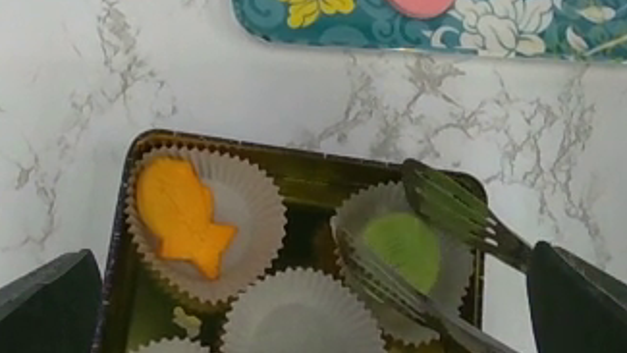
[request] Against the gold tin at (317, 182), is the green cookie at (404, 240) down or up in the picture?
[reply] down
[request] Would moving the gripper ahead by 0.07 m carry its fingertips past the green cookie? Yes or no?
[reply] no
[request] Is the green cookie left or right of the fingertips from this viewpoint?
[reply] right
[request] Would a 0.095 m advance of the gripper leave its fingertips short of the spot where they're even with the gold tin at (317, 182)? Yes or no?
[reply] yes
